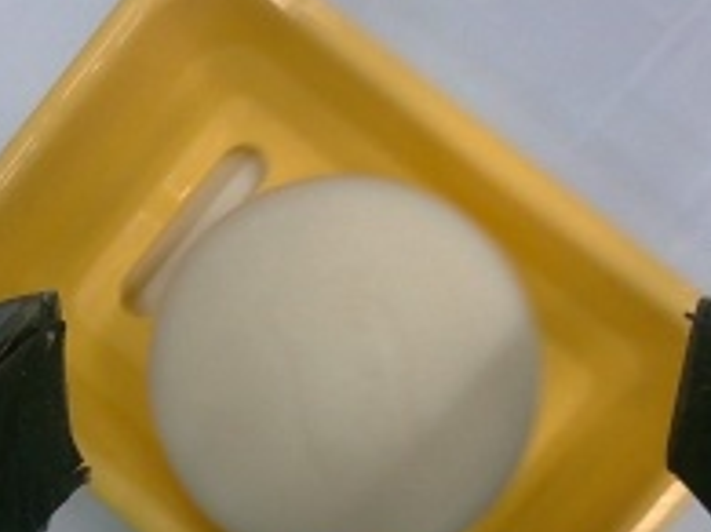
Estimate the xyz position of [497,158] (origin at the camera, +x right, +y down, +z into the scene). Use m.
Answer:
(0.024, -0.018, 0.141)

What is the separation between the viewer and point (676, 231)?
6.68 inches

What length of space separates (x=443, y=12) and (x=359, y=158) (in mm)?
37

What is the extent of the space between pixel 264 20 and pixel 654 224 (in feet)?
0.294

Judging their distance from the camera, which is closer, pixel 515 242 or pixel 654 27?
pixel 515 242

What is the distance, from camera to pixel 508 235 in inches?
5.95

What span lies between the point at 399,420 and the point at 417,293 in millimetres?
19

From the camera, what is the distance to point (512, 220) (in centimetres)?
14.6

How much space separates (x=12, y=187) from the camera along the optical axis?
137 mm

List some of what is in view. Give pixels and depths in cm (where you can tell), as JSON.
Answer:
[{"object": "white ball", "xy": [340, 373]}, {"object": "yellow tray", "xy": [56, 169], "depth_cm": 14.4}, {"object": "clear lid", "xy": [694, 45]}]

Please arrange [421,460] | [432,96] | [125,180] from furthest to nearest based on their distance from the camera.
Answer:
[125,180], [432,96], [421,460]

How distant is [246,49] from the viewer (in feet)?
0.518

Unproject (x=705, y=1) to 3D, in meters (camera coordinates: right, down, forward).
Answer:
(0.072, -0.055, 0.173)

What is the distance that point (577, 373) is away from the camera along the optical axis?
162 millimetres

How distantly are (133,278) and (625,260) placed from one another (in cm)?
10.1

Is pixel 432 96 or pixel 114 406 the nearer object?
pixel 432 96

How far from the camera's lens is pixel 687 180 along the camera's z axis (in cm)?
17.1

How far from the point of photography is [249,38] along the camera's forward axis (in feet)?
0.509
